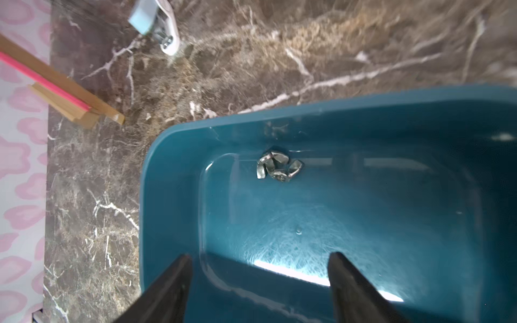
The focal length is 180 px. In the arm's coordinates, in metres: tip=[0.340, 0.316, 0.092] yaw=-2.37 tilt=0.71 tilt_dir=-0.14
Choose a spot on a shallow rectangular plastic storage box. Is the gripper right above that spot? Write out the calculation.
Shallow rectangular plastic storage box: at (401, 194)
Going straight down, the gripper lands at: (295, 230)
Offset right in the picture ≈ 0.076 m
Offset up in the picture ≈ 0.032 m
Picture right, in the arm's axes = (cos(yaw), sin(yaw)) = (cos(-2.37), sin(-2.37)) = (-0.717, -0.697)
Picture up, in the arm's axes = (-sin(yaw), cos(yaw)) = (0.697, -0.717)
Move = offset right × picture right + offset up × picture up = 0.076 × (-0.717, -0.697) + 0.032 × (0.697, -0.717) = (-0.032, -0.076) m
Goal = tip + move = (0.340, 0.316) + (-0.032, -0.076) = (0.308, 0.240) m
Distance to move = √((-0.032)² + (-0.076)²) = 0.082 m
Lined up (within 0.02 m)? 0.082 ≥ 0.02, so no
